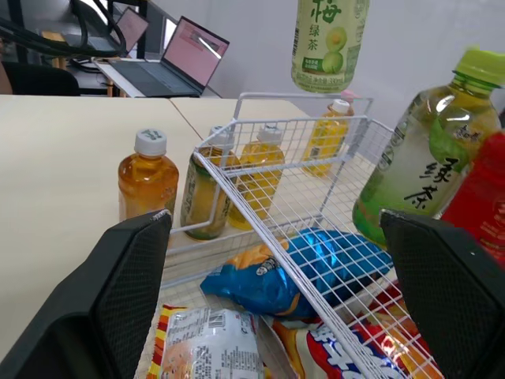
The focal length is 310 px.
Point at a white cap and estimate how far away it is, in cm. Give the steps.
Location: (150, 140)
Edge pixels: (135, 142), (166, 142)
Size in pixels = 166 - 135 = 31 px
True size: about 2.8 cm
Distance from the camera = focal length * true size / size in pixels = 310 * 2.8 / 31 = 28.0 cm
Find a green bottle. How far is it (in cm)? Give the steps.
Location: (444, 126)
Edge pixels: (400, 121), (465, 167)
Size in pixels = sqrt((465 - 400)^2 + (167 - 121)^2) = 80 px
True size: about 5.2 cm
Distance from the camera = focal length * true size / size in pixels = 310 * 5.2 / 80 = 20.1 cm
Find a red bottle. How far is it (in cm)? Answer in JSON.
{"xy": [476, 209], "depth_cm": 17.6}
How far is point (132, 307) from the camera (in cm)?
7.0
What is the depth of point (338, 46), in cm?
23.0
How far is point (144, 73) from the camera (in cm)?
115.7
